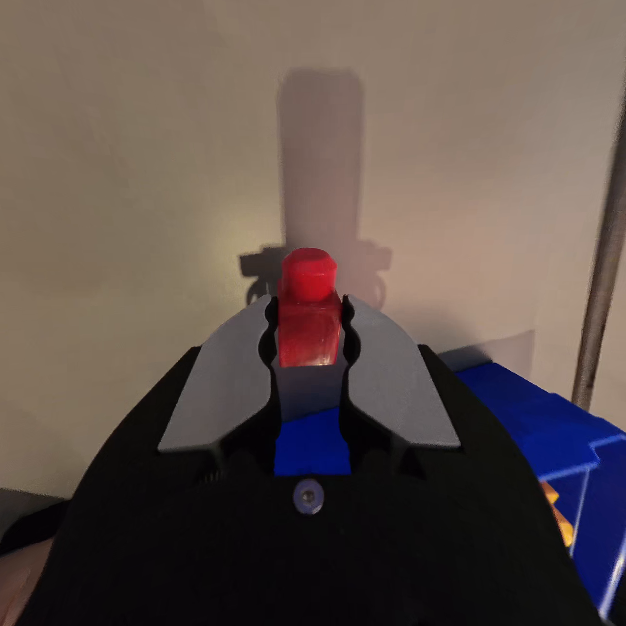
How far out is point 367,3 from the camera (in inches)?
5.30

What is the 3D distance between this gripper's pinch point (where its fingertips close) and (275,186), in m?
0.08

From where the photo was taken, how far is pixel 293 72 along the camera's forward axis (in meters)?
0.14

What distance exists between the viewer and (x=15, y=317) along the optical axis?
0.573 ft

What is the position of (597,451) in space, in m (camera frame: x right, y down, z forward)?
(0.182, 0.089, 0.168)

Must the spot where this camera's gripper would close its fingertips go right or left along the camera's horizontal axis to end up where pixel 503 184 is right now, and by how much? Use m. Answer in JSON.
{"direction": "right", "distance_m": 0.130}

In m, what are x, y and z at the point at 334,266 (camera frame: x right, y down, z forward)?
(0.010, -0.022, 0.123)

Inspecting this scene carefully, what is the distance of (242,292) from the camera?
0.611 feet

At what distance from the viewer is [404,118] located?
0.16 meters

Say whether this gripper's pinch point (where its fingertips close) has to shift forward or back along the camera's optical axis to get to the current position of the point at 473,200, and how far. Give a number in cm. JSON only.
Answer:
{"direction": "forward", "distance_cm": 3.4}

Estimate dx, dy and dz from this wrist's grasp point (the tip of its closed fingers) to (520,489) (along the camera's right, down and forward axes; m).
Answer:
(0.045, 0.043, -0.090)

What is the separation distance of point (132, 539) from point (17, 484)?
307 mm

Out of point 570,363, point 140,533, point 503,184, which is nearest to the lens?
point 140,533

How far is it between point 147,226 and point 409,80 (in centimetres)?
17.7

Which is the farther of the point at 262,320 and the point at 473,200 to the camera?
the point at 473,200

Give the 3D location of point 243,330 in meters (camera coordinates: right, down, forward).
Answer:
(-0.027, 0.007, 0.102)

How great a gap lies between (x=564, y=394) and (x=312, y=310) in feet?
0.97

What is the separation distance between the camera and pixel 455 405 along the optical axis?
2.86 inches

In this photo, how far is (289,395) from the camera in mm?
224

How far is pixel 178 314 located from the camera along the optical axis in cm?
18.7

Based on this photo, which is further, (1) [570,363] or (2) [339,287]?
(1) [570,363]

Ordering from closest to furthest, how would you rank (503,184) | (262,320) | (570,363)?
(262,320)
(503,184)
(570,363)

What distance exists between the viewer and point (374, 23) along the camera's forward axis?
0.452 feet

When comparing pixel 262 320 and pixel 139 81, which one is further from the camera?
pixel 139 81

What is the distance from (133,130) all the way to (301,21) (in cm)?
10.5

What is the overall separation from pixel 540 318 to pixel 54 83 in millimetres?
357
